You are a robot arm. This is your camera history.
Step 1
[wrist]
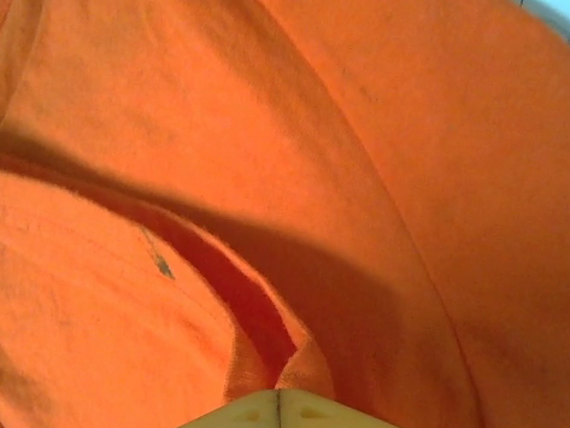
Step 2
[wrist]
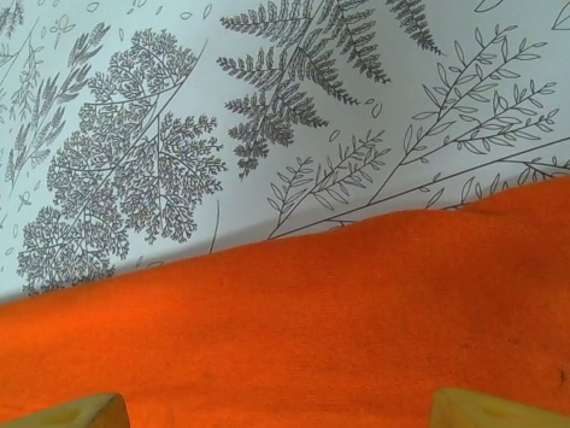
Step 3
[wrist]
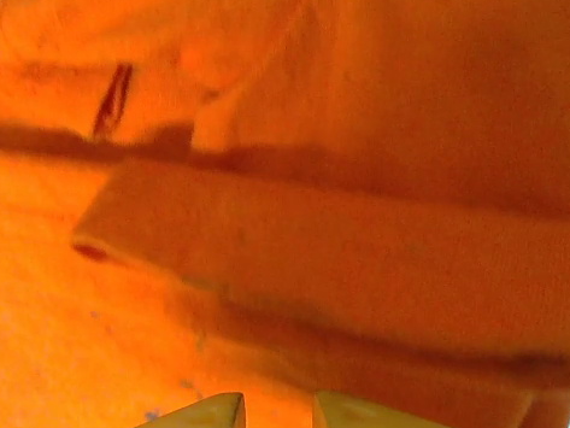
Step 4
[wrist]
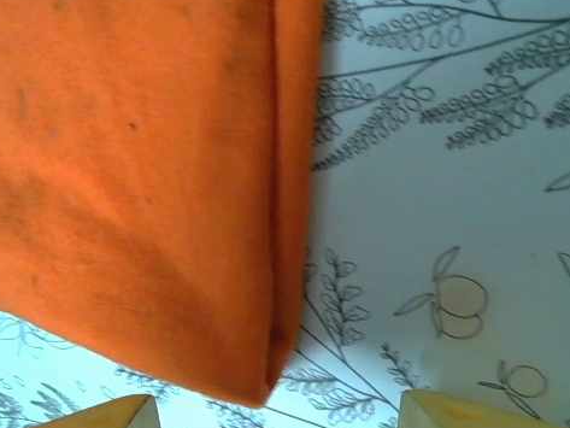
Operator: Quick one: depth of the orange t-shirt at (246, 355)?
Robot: 0.107 m
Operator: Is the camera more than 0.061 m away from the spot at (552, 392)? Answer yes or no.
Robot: Yes
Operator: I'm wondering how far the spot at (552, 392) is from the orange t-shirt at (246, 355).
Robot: 0.062 m
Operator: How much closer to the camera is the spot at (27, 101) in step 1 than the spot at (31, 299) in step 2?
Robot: 0.074 m
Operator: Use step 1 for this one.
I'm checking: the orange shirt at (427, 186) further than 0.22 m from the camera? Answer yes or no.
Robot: No
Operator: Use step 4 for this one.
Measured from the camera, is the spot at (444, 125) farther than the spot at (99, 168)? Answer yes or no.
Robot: No
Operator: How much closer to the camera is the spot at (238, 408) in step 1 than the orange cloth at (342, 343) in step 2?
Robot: 0.075 m
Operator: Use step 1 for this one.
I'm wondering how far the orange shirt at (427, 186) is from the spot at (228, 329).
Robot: 0.061 m
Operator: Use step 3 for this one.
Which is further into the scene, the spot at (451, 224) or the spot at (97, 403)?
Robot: The spot at (97, 403)
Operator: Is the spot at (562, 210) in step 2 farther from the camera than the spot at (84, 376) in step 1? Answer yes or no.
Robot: No
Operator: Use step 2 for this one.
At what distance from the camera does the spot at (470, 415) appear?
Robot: 0.076 m
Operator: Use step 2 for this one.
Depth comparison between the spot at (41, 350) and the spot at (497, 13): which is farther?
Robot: The spot at (41, 350)
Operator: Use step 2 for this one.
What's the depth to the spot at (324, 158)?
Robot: 0.169 m
